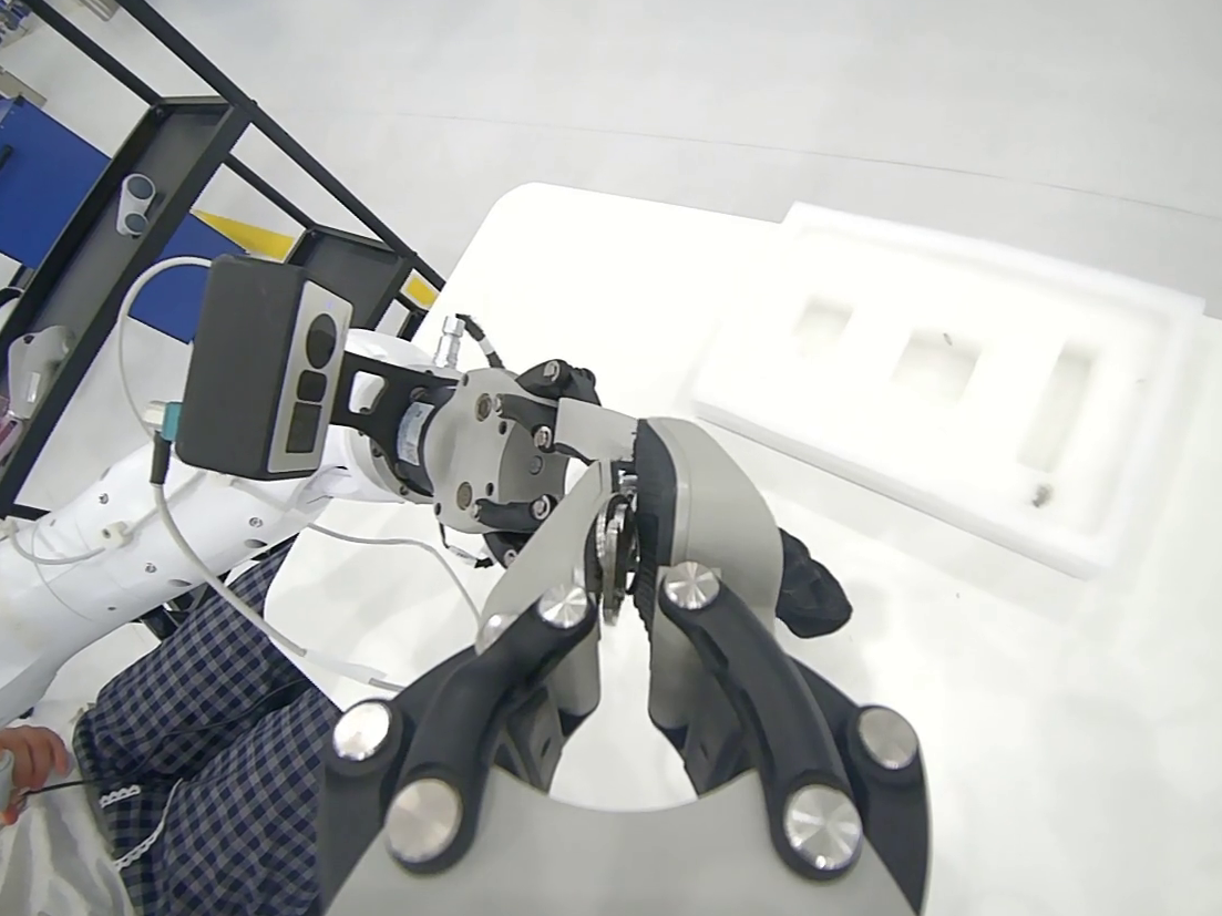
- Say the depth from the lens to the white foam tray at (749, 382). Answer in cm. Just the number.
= 42.7
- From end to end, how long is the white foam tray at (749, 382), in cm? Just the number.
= 33.2
